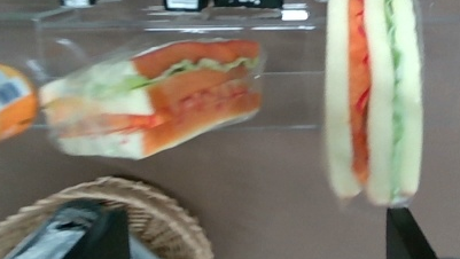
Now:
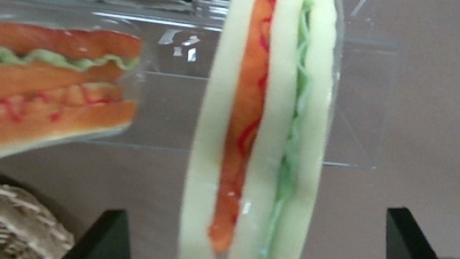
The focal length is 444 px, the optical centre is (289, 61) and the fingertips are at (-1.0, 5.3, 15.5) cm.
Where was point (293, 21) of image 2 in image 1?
[380, 11]
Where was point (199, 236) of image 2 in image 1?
[346, 173]
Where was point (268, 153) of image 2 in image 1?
[381, 111]
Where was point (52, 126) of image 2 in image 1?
[218, 113]
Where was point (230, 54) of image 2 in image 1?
[337, 43]
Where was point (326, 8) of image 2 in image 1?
out of view
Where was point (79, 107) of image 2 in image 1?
[229, 98]
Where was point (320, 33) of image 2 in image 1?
[402, 18]
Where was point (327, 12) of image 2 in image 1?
[405, 0]
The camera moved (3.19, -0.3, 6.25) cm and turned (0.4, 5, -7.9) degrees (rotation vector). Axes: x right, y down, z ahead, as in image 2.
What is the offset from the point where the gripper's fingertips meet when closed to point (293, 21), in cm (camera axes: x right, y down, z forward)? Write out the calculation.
In image 1: (380, 11)
Lens distortion: small
Without the rotation = (380, 11) rotated by (-0.4, -5, 7.9) degrees = (346, 25)
Disparity in x = 346 − 293 = 53 px
Pixels from centre = 346 − 289 = 57 px
Depth = (focal length × move right − pixels from centre × move ahead) ÷ disparity = (444 × 3.19 − 57 × 6.25) ÷ 53 = (1416.36 − 356.25) ÷ 53 = 1060.11 ÷ 53 = 20.0 cm
Right of the camera = (x − centre x) × depth ÷ focal length = (293 − 289) × 20.0 ÷ 444 = 0.2 cm
Down from the camera = (y − centre y) × depth ÷ focal length = (21 − 61) × 20.0 ÷ 444 = -1.8 cm
Offset = (right, down, depth) − fingertips = (0.2, -1.8, 20.0) − (-1.0, 5.3, 15.5) = (1.2, -7.1, 4.5) cm
Would the fingertips close on that exact spot? no
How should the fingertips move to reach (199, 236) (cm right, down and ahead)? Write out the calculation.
In image 1: (346, 173)
Lens distortion: small
Without the rotation = (346, 173) rotated by (-0.4, -5, 7.9) degrees = (291, 180)
Disparity in x = 291 − 199 = 92 px
Pixels from centre = 291 − 289 = 2 px
Depth = (focal length × move right − pixels from centre × move ahead) ÷ disparity = (444 × 3.19 − 2 × 6.25) ÷ 92 = (1416.36 − 12.5) ÷ 92 = 1403.86 ÷ 92 = 15.3 cm
Right of the camera = (x − centre x) × depth ÷ focal length = (199 − 289) × 15.3 ÷ 444 = -3.1 cm
Down from the camera = (y − centre y) × depth ÷ focal length = (236 − 61) × 15.3 ÷ 444 = 6.0 cm
Offset = (right, down, depth) − fingertips = (-3.1, 6.0, 15.3) − (-1.0, 5.3, 15.5) = (-2.1, 0.7, -0.2) cm
Would the fingertips close on that exact spot? maybe
